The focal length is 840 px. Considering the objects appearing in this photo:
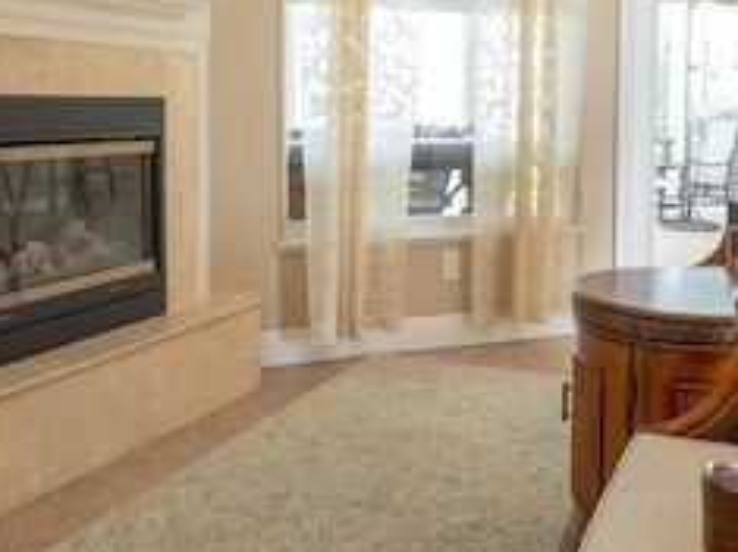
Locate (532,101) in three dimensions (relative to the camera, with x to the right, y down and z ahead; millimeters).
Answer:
(631, -674, 3077)

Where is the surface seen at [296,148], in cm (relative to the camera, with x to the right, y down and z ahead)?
(-25, -48, 303)

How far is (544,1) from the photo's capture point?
3006 millimetres

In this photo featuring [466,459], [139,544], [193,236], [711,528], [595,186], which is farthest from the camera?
[595,186]

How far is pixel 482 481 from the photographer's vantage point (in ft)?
7.22

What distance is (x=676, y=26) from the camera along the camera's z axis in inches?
137

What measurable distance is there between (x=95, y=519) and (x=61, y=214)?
793 millimetres

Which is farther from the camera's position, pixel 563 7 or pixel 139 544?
pixel 563 7

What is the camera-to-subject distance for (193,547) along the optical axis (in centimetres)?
192

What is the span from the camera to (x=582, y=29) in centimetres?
312

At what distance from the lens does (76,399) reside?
2245 millimetres

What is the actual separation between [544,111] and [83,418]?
1.90 meters

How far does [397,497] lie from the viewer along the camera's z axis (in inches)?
83.6

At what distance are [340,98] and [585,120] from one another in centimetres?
108

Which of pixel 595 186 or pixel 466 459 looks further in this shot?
pixel 595 186

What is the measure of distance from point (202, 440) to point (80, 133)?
3.01 ft

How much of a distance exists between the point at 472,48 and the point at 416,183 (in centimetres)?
56

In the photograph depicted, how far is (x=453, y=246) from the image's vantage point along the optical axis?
3.26 m

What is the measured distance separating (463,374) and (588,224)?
35.2 inches

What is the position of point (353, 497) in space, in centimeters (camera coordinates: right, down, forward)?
(-2, 51, 213)

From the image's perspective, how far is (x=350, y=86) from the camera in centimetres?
288

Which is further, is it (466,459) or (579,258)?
(579,258)

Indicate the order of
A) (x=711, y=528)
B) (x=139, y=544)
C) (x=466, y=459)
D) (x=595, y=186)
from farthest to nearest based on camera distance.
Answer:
(x=595, y=186) → (x=466, y=459) → (x=139, y=544) → (x=711, y=528)
